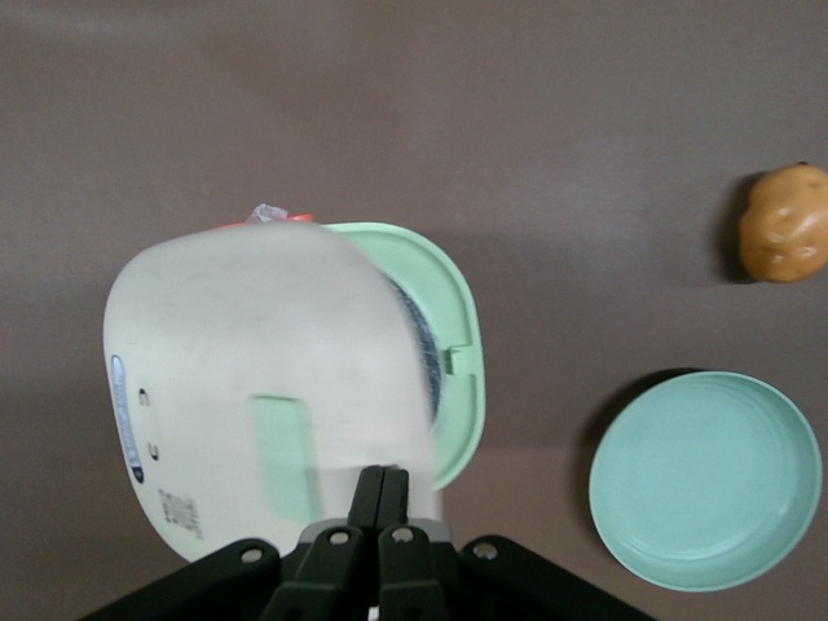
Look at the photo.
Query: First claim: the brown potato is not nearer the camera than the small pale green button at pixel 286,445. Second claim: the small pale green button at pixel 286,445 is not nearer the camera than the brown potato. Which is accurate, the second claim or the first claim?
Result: The first claim
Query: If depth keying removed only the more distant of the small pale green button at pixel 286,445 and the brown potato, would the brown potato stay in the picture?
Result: No
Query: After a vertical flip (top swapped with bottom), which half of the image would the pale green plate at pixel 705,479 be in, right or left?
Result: Right
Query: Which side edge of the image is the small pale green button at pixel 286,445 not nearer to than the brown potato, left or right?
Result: Right
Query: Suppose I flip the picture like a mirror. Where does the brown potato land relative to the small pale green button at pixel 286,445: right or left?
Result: Left
